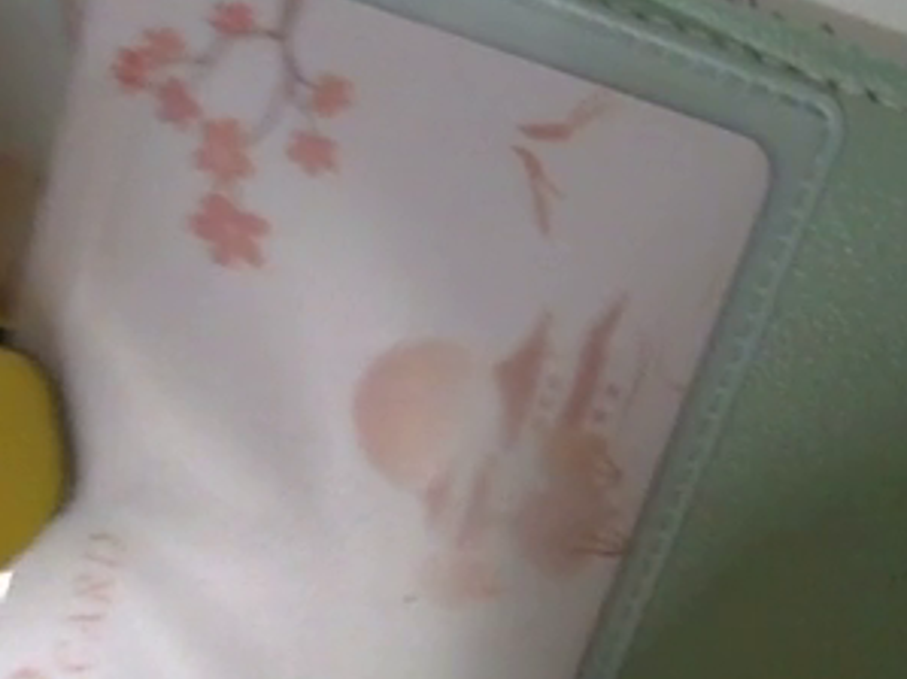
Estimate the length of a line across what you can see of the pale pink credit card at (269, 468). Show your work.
True size ≈ 5.0 cm
Endpoints: (69, 399), (608, 585)
Size in pixels = √((608 - 69)² + (585 - 399)²) = 570 px
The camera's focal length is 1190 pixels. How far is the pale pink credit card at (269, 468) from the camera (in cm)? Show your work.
Distance = focal length · true size / size in pixels = 1190 · 5.0 / 570 = 10.4 cm
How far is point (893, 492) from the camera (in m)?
0.088
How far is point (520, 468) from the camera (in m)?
0.096
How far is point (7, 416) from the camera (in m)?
0.095
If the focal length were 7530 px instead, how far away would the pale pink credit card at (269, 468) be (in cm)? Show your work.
Distance = focal length · true size / size in pixels = 7530 · 5.0 / 570 = 66.1 cm
